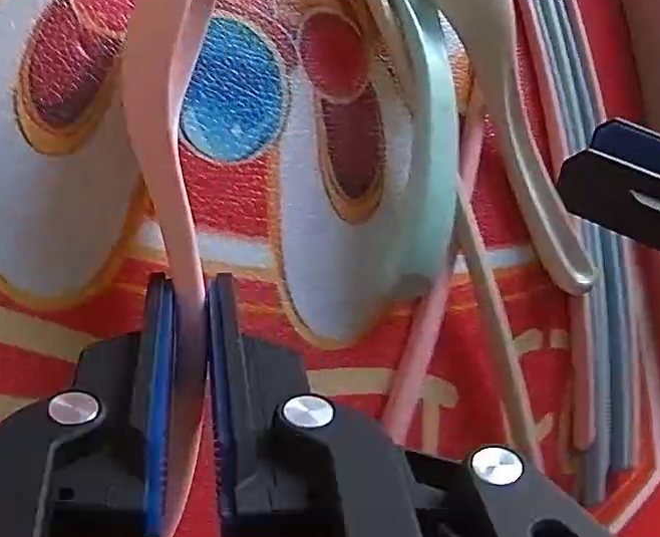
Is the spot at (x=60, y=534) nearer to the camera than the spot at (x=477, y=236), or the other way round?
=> the spot at (x=60, y=534)
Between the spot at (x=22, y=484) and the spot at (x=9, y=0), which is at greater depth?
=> the spot at (x=9, y=0)
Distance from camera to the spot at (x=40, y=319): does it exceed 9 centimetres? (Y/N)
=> Y
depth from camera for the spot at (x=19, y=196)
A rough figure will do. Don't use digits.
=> twelve centimetres
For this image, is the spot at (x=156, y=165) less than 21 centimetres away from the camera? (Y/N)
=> Y
